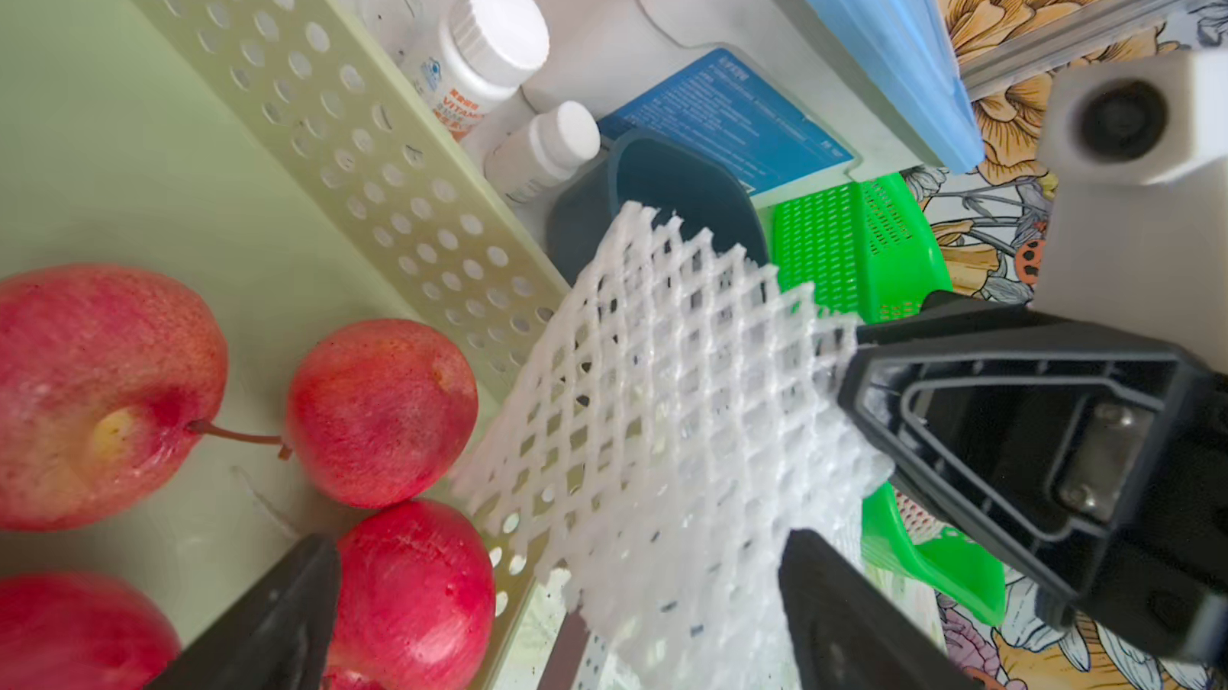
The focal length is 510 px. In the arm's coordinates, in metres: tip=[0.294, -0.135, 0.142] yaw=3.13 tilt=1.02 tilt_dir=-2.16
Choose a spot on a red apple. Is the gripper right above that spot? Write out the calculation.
Red apple: pixel (71, 376)
Spot straight below the gripper: (324, 513)
Gap right in the image ≈ -0.077 m
Gap up in the image ≈ 0.035 m
Image right, in the arm's axes = (cos(yaw), sin(yaw)) = (cos(3.13), sin(3.13)) = (-1.000, 0.012)
Image up, in the arm's axes = (-sin(yaw), cos(yaw)) = (-0.012, -1.000)
Move = gap right × image right + gap up × image up = -0.077 × (-1.000, 0.012) + 0.035 × (-0.012, -1.000) = (0.077, -0.036) m
Goal = tip + move = (0.294, -0.135) + (0.077, -0.036) = (0.371, -0.171) m
Length of the move = √(0.077² + (-0.036)²) = 0.085 m
Lined up (within 0.02 m)? 0.085 ≥ 0.02, so no
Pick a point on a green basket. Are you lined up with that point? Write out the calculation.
Green basket: pixel (854, 242)
Spot straight below the gripper: (324, 513)
Gap right in the image ≈ 0.361 m
Gap up in the image ≈ 0.173 m
Image right, in the arm's axes = (cos(yaw), sin(yaw)) = (cos(3.13), sin(3.13)) = (-1.000, 0.012)
Image up, in the arm's axes = (-sin(yaw), cos(yaw)) = (-0.012, -1.000)
Move = gap right × image right + gap up × image up = 0.361 × (-1.000, 0.012) + 0.173 × (-0.012, -1.000) = (-0.363, -0.169) m
Goal = tip + move = (0.294, -0.135) + (-0.363, -0.169) = (-0.069, -0.304) m
Length of the move = √((-0.363)² + (-0.169)²) = 0.400 m
Lined up (within 0.02 m)? 0.400 ≥ 0.02, so no
